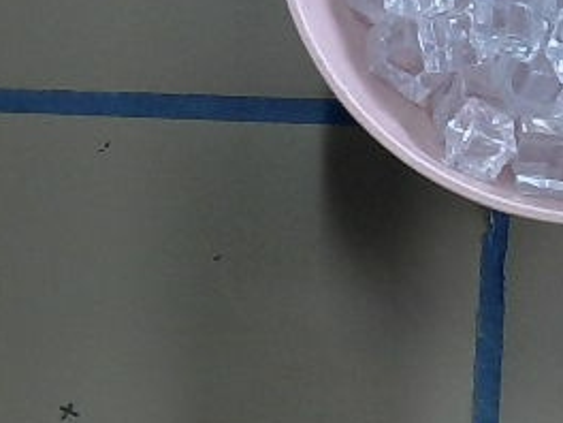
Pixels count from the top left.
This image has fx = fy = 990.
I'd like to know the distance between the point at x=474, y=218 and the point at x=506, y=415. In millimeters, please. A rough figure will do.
About 78 millimeters, straight-line.

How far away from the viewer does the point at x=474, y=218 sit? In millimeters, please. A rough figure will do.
I'd say 383 millimeters.

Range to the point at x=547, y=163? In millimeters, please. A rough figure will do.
It's roughly 324 millimeters from the lens.

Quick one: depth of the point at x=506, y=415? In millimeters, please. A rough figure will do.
Depth: 373 millimeters.

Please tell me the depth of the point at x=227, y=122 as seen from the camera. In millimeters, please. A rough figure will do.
Around 408 millimeters.

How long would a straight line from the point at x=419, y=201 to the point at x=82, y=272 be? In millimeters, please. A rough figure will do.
Around 141 millimeters, point to point.

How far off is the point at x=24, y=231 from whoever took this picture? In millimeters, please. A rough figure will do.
Looks like 422 millimeters.

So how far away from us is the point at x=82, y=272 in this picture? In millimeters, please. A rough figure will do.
Looks like 415 millimeters.

